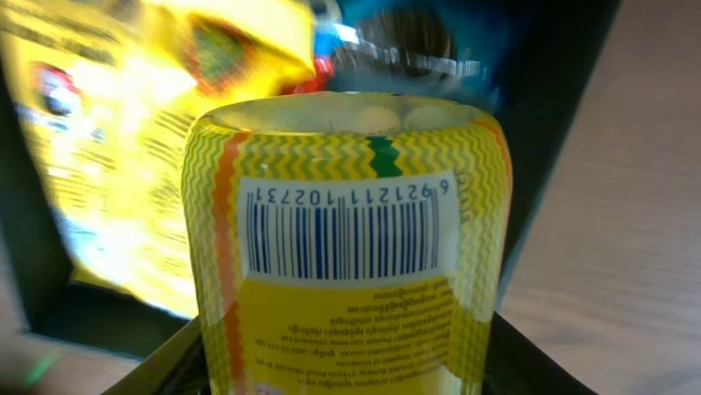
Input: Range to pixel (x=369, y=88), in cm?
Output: Approx. 15.1 cm.
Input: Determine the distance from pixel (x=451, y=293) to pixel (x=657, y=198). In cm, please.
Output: Approx. 18.7 cm.
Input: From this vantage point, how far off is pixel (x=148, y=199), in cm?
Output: Approx. 13.7 cm.
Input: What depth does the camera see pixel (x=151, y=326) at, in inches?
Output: Approx. 7.4 in.
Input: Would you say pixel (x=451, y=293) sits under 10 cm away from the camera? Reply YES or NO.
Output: YES.
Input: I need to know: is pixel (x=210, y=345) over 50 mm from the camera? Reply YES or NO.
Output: YES.
